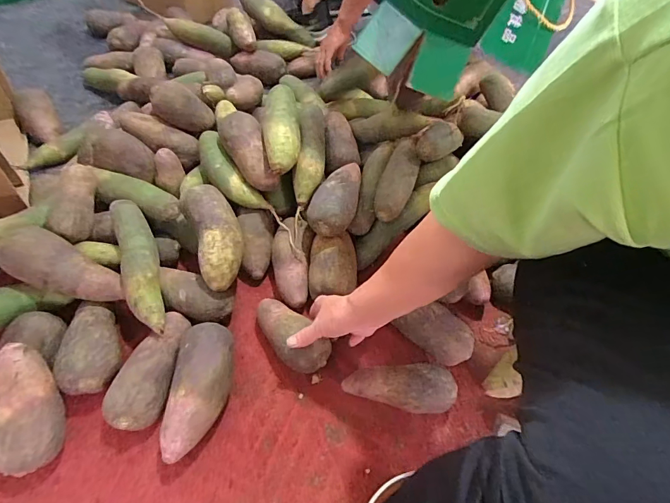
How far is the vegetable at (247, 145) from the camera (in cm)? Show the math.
Opposite edges: (227, 101), (262, 191)
Actual span: about 16.1 cm
Apparent span = sqrt((262 - 227)^2 + (191 - 101)^2) = 97 px
Focal length: about 390 px
Distance from the camera = focal length * actual span / apparent span = 390 * 16.1 / 97 = 64.7 cm
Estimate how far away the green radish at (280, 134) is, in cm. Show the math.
Opposite edges: (275, 85), (286, 172)
Actual span: about 14.7 cm
Apparent span = sqrt((286 - 275)^2 + (172 - 85)^2) = 88 px
Distance from the camera = focal length * actual span / apparent span = 390 * 14.7 / 88 = 65.1 cm
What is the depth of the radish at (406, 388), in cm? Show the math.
Opposite edges: (341, 388), (457, 388)
Actual span: about 16.2 cm
Apparent span = 457 - 341 = 116 px
Distance from the camera = focal length * actual span / apparent span = 390 * 16.2 / 116 = 54.5 cm
